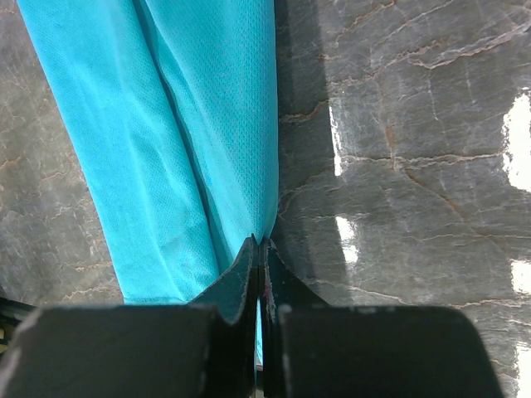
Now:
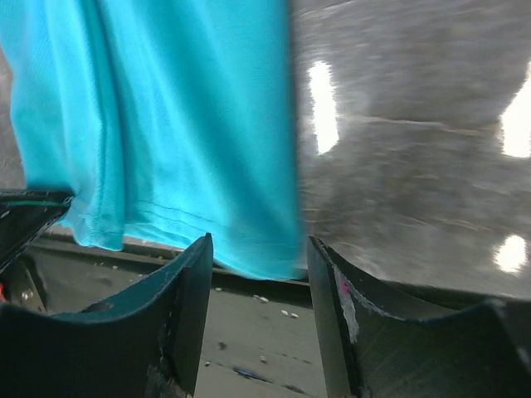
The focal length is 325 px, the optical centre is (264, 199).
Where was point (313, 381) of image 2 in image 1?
out of view
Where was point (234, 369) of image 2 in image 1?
out of view
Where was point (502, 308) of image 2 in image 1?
on the gripper
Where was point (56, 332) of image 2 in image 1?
on the gripper
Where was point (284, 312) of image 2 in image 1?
out of view
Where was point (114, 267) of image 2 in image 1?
hidden
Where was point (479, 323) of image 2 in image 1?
on the gripper
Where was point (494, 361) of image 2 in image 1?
on the gripper
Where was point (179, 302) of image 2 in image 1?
on the gripper
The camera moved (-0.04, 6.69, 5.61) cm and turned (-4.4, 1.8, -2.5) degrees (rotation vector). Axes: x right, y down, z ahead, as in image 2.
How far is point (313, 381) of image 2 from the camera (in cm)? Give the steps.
Match in image 1: out of view, so can't triangulate
Depth by eye ≈ 18.6 cm
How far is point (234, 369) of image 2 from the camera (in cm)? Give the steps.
Match in image 1: out of view, so can't triangulate
Depth by eye ≈ 21.9 cm
